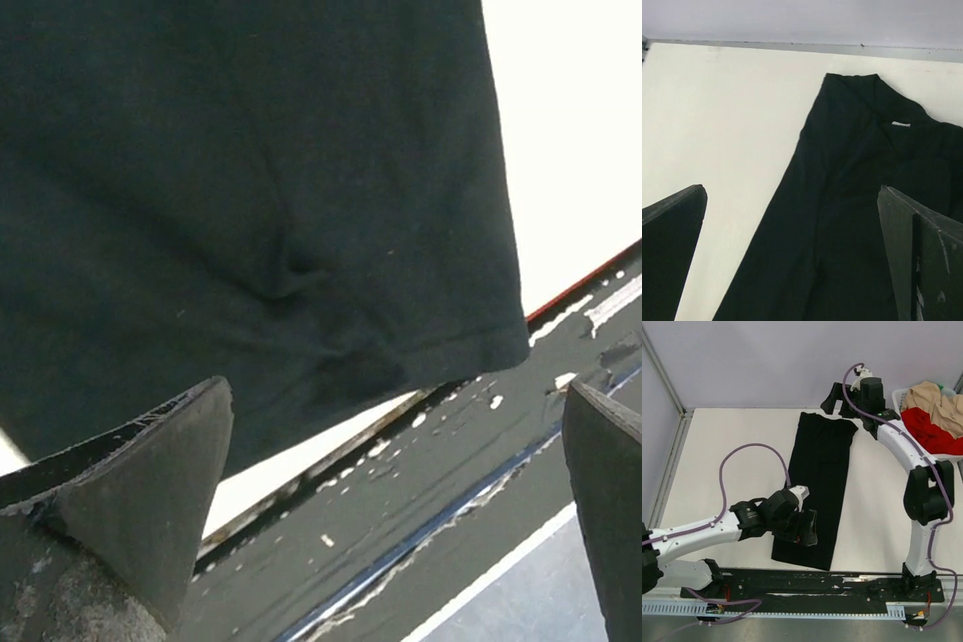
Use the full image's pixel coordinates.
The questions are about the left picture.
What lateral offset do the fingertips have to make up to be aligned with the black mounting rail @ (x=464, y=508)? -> right by 4 cm
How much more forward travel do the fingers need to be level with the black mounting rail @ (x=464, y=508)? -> 4 cm
